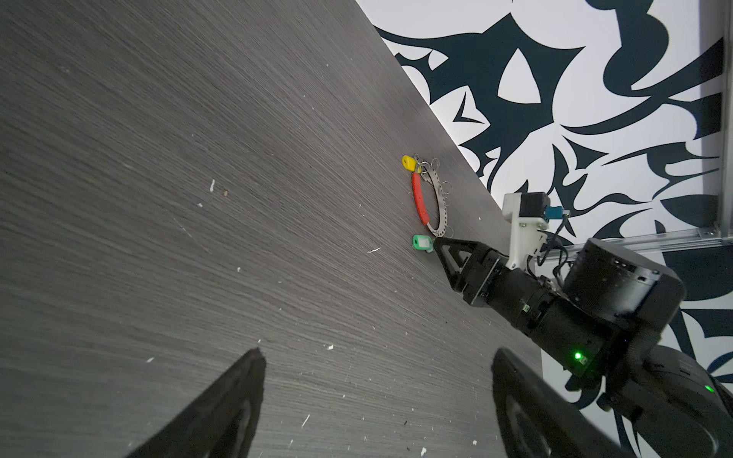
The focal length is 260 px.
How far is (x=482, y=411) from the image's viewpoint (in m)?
0.43

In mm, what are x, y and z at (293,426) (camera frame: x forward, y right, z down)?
(218, -71, 165)

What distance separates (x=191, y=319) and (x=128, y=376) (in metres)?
0.04

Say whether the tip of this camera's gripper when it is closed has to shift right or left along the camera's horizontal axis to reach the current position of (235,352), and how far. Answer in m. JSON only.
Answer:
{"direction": "left", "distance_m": 0.109}

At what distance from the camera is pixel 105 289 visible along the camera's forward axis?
15.8 centimetres

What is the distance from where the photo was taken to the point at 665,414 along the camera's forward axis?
0.632 ft

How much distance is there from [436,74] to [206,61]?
1.356 ft

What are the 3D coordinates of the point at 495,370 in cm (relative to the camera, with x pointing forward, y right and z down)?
(9.3, 4.3, 5.2)

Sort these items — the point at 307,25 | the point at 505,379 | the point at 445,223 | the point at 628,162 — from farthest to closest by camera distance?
the point at 628,162 → the point at 445,223 → the point at 307,25 → the point at 505,379

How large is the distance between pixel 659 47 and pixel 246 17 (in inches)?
23.54

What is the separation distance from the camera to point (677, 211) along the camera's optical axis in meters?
0.63

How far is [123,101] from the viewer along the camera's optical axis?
0.595 feet

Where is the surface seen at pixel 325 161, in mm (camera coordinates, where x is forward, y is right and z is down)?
(301, -59, -63)

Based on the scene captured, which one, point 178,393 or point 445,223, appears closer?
point 178,393

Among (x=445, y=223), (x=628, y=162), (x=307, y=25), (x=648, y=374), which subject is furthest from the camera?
(x=628, y=162)

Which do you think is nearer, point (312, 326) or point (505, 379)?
point (505, 379)

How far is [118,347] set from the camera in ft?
0.51

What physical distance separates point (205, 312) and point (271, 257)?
62mm

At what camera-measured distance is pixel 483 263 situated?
0.977 ft

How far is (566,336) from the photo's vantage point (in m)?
0.25

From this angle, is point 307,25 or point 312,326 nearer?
point 312,326

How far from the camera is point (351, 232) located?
308 mm

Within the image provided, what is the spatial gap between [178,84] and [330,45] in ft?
0.69

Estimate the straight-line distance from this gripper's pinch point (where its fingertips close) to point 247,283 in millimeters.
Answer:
162

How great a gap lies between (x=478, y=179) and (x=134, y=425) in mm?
665

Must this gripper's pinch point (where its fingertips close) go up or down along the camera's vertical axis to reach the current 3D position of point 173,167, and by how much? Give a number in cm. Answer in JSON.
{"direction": "up", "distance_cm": 8.7}

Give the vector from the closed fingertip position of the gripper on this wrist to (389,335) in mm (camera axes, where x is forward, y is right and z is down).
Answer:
(225, 18, 85)
